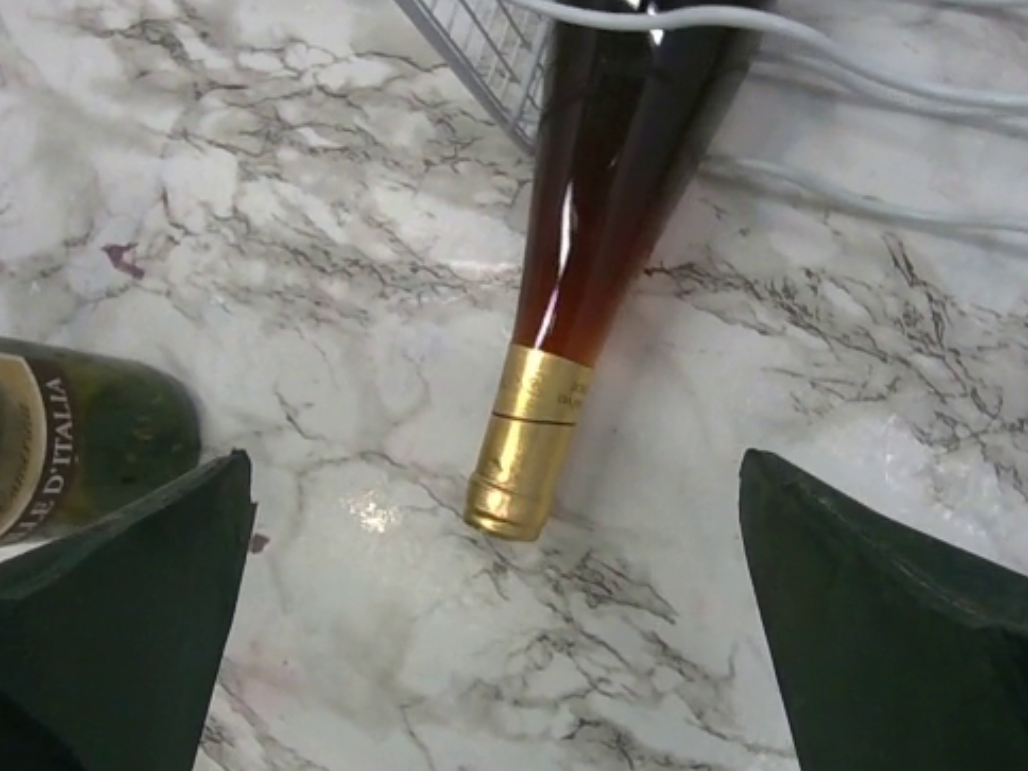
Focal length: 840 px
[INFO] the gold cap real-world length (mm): 61
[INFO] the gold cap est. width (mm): 26
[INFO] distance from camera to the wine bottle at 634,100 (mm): 255
